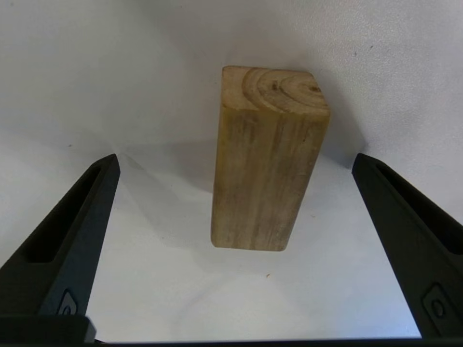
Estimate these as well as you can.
The breadth of the light-brown wooden block is about 2.9 centimeters.
The longest measurement of the light-brown wooden block is around 6.4 centimeters.
